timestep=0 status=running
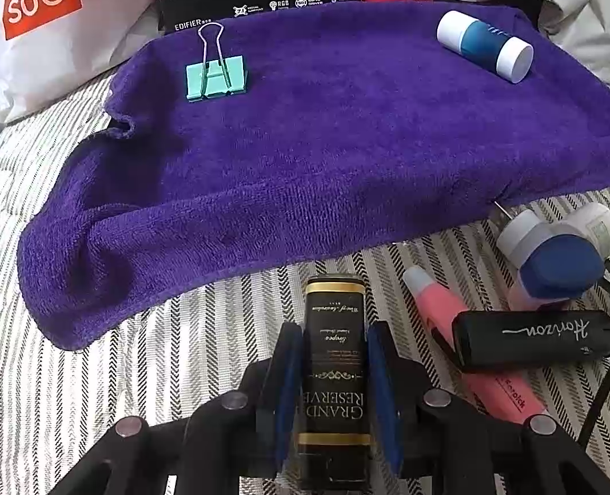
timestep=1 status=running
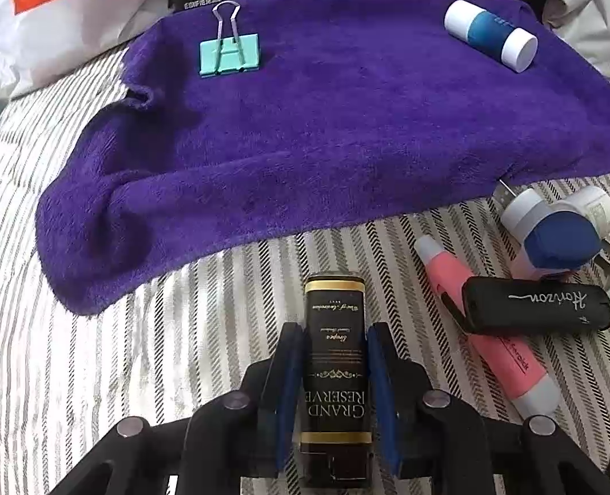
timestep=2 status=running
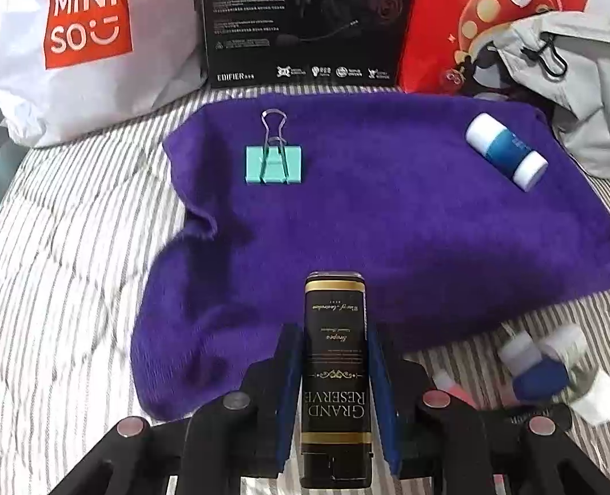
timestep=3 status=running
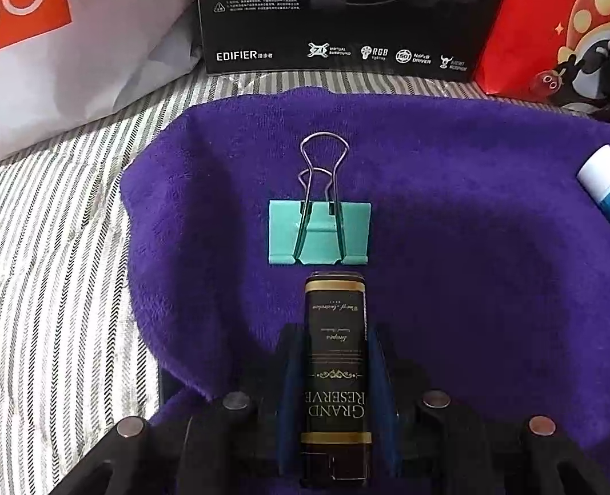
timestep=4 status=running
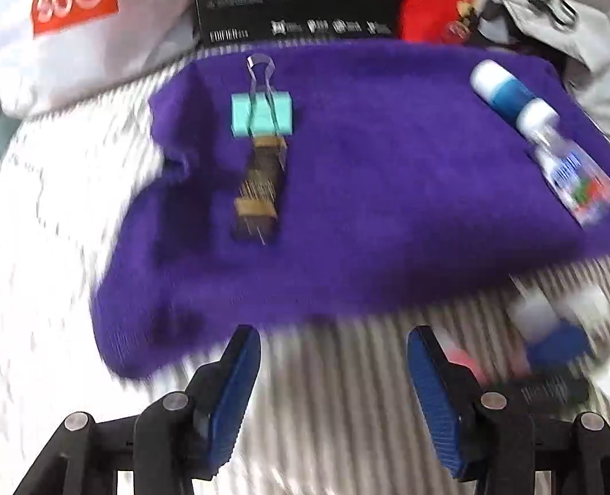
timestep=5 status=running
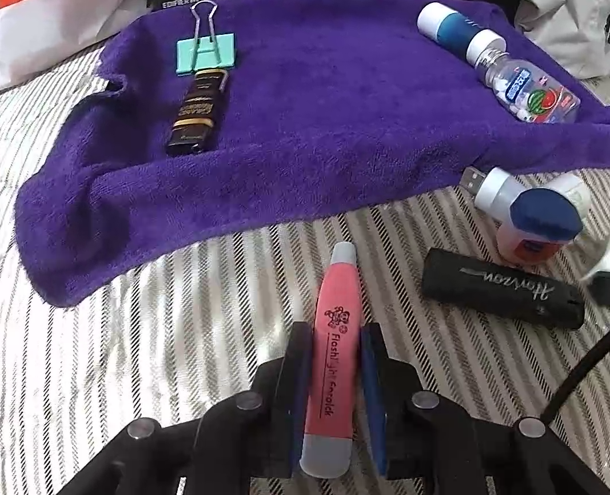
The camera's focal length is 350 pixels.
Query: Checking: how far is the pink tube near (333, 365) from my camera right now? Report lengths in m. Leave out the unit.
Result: 0.110
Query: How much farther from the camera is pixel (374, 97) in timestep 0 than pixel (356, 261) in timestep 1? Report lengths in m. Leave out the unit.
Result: 0.060
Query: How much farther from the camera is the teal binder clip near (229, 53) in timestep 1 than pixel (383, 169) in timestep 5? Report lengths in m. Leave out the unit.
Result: 0.070
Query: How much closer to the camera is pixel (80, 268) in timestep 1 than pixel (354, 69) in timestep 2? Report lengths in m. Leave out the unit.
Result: 0.226
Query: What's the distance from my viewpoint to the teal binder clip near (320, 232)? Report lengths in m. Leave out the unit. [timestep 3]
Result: 0.141
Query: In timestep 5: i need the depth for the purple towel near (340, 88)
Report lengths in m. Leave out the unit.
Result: 0.207
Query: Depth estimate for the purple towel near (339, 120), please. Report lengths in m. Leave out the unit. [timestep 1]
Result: 0.185
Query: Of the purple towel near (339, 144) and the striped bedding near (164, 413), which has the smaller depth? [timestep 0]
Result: striped bedding
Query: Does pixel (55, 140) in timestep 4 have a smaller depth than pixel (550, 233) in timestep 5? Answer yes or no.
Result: no
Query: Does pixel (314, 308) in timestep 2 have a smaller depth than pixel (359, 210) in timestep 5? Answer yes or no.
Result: yes
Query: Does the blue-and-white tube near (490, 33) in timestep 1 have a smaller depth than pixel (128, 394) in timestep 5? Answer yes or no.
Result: no
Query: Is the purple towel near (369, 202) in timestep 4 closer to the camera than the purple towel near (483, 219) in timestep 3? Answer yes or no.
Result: no
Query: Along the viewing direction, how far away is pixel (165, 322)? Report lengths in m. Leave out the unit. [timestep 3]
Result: 0.100
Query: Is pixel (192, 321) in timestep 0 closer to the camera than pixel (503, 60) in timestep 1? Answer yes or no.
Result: yes
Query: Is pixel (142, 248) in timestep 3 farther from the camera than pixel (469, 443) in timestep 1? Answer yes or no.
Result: yes
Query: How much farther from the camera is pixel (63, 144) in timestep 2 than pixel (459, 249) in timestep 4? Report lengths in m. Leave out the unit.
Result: 0.122
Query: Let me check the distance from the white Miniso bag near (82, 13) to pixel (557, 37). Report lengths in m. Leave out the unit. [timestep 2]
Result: 0.424
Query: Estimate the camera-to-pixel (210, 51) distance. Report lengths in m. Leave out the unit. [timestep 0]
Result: 0.225
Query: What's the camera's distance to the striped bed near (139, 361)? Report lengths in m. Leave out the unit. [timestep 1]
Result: 0.127
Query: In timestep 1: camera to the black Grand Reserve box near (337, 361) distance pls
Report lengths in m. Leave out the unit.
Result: 0.112
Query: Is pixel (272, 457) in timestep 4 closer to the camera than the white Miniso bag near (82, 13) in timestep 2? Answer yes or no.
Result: yes
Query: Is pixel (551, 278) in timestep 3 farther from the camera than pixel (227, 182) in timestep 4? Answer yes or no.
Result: no
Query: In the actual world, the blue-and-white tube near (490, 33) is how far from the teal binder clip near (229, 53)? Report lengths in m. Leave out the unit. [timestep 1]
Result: 0.197
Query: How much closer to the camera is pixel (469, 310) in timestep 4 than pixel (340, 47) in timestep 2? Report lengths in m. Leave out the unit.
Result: 0.153
